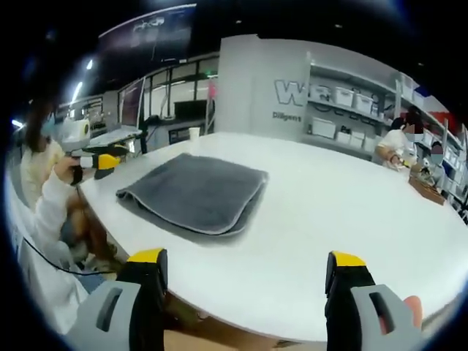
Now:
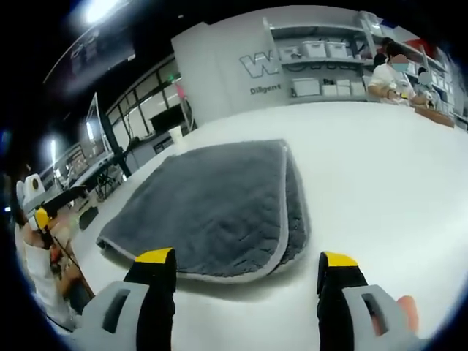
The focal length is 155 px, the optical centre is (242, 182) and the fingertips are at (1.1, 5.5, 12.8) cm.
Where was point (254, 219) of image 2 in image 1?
[223, 212]
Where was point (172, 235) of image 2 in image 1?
[175, 204]
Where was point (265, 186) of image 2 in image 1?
[237, 199]
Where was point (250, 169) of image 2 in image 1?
[234, 185]
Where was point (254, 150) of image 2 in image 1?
[243, 174]
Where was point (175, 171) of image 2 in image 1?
[186, 167]
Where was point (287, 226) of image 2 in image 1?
[236, 220]
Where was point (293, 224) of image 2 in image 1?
[240, 221]
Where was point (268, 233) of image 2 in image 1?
[226, 220]
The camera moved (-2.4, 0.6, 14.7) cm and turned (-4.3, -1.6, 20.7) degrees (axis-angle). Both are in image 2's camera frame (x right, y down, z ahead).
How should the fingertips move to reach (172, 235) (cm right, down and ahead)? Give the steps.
Same point in image 1: (175, 204)
Lens distortion: large, but it mostly cancels out here
Corrected for the turn = (175, 204) rotated by (4.3, 1.6, -20.7) degrees = (191, 213)
Parallax in y = 213 − 235 = -22 px
Pixels from centre = 213 − 182 = 31 px
Depth = (focal length × move down − pixels from centre × move ahead) / parallax = (155 × 0.6 − 31 × 14.7) / (-22) = (93 − 455.7) / (-22) = -362.7 / (-22) = 16.5 cm
Right of the camera ≈ -8.4 cm
Down from the camera ≈ 6.4 cm
From the fingertips = (right, down, depth) − fingertips = (-8.4, 6.4, 16.5) − (1.1, 5.5, 12.8) = (-9.5, 0.9, 3.7) cm
Is that point where the fingertips would close? no
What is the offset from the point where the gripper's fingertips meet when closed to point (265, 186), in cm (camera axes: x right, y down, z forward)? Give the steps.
Same point in image 1: (237, 199)
Lens distortion: small
Corrected for the turn = (237, 199) rotated by (4.3, 1.6, -20.7) degrees = (245, 187)
Parallax in x = 245 − 265 = -20 px
Pixels from centre = 245 − 242 = 3 px
Depth = (focal length × move right − pixels from centre × move ahead) / parallax = (155 × (-2.4) − 3 × 14.7) / (-20) = (-372 − 44.1) / (-20) = -416.1 / (-20) = 20.8 cm
Right of the camera = (x − centre x) × depth / focal length = (265 − 242) × 20.8 / 155 = 3.1 cm
Down from the camera = (y − centre y) × depth / focal length = (186 − 182) × 20.8 / 155 = 0.5 cm
From the fingertips = (right, down, depth) − fingertips = (3.1, 0.5, 20.8) − (1.1, 5.5, 12.8) = (2.0, -5.0, 8.0) cm
Is that point where the fingertips would close? no
